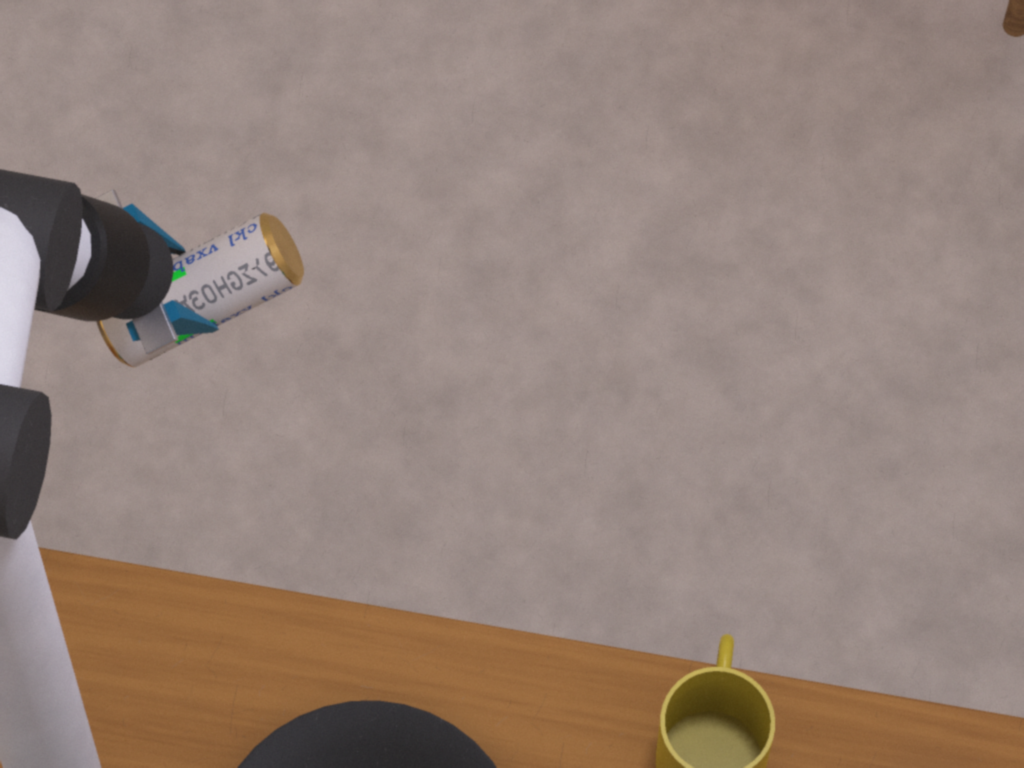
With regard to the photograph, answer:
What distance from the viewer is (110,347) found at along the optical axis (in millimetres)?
2017

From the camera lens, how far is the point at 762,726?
213.7 cm

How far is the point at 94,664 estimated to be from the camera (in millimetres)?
2211

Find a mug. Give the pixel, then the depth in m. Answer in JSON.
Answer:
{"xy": [716, 719], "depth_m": 2.186}

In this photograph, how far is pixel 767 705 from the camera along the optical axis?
208.9 cm

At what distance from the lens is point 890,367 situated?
318.0 cm

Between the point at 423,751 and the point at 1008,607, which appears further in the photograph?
the point at 1008,607

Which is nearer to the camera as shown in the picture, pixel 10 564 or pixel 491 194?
pixel 10 564

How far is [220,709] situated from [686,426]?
1.054m

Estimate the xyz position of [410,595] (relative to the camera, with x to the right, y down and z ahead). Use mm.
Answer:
(-102, 213, 3091)

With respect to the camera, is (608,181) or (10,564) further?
(608,181)

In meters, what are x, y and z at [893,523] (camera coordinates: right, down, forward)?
(0.388, 0.142, 3.114)

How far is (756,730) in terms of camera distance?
7.103 ft

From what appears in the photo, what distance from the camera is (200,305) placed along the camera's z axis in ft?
6.566

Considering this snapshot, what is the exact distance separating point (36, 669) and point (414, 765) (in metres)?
0.549

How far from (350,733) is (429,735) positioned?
0.056 meters

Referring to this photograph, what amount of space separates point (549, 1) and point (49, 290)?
1.712 metres

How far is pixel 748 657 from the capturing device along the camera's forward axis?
120.53 inches
